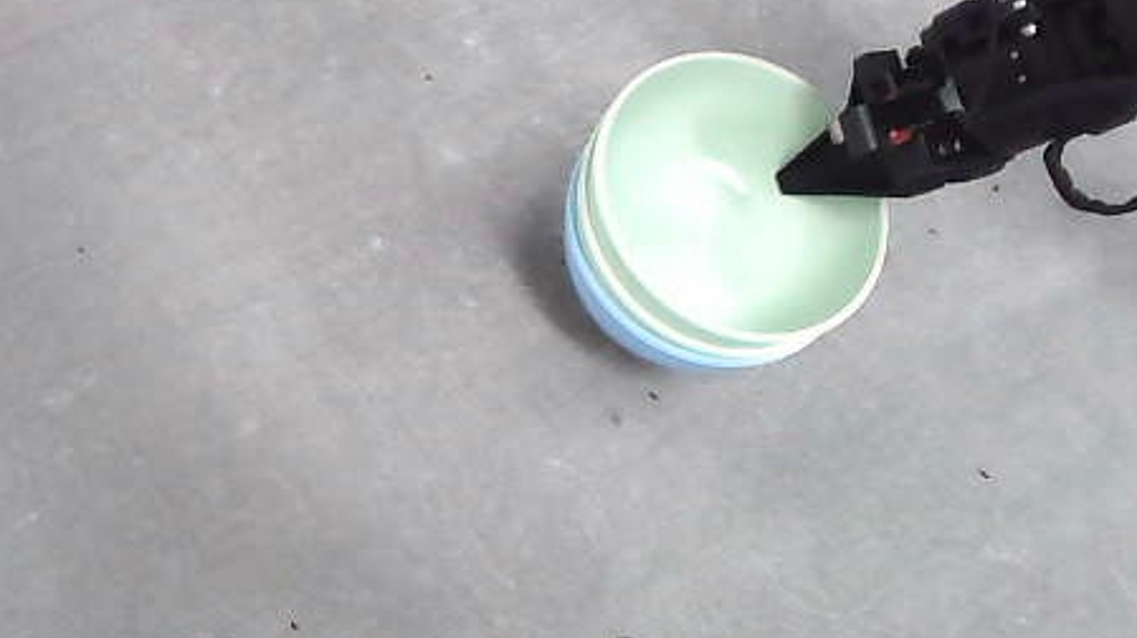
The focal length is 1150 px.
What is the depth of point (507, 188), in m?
0.646
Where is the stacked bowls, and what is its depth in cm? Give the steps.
Position in the image: (722, 216)
Edge pixels: (634, 79), (789, 352)
Apparent size = sqrt((789 - 634)^2 + (352 - 79)^2) = 314 px
Actual size: about 14.6 cm
Distance = focal length * actual size / apparent size = 1150 * 14.6 / 314 = 53.5 cm
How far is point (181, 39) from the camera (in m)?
0.686
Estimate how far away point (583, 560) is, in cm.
54.7
